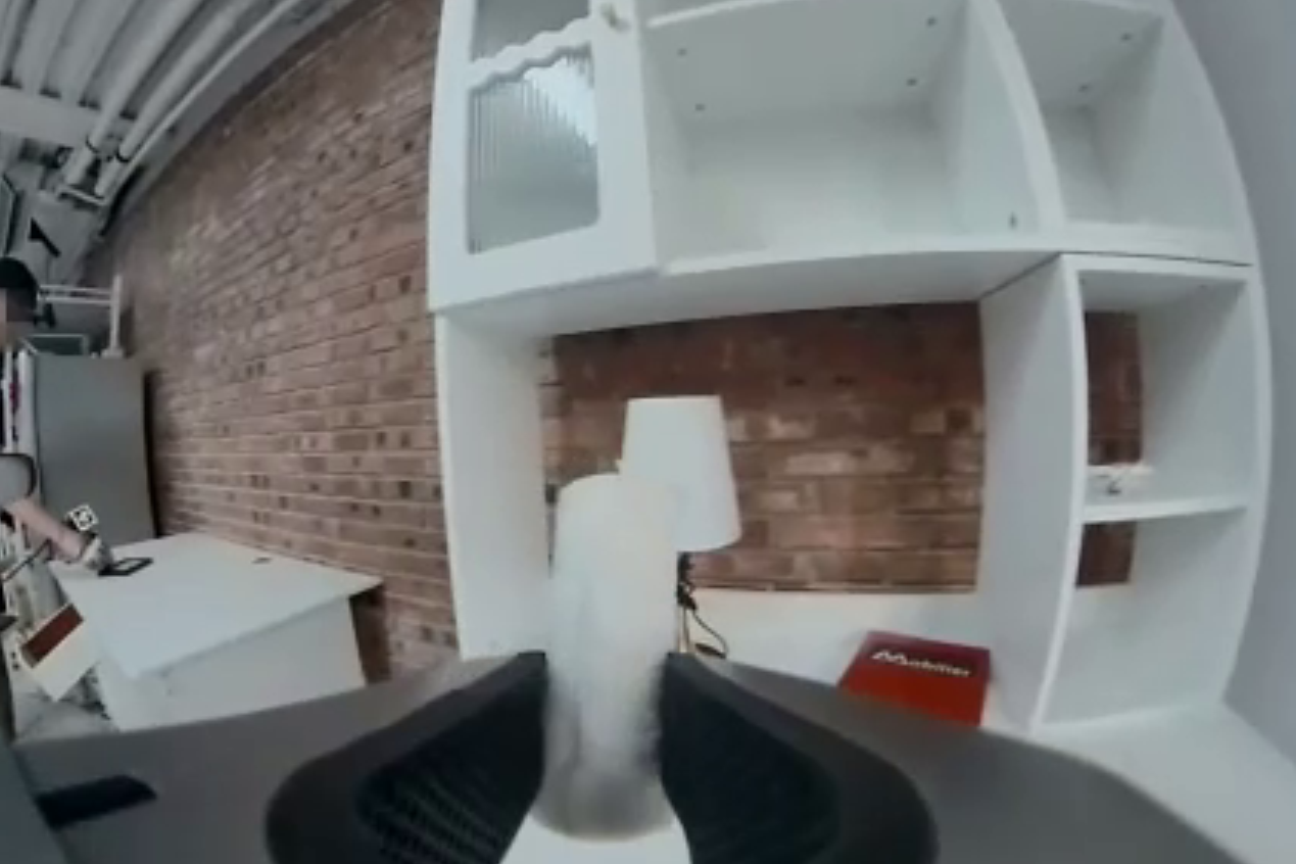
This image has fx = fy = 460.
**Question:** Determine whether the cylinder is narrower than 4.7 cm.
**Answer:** Yes.

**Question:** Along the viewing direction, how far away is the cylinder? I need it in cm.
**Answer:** About 10.0 cm.

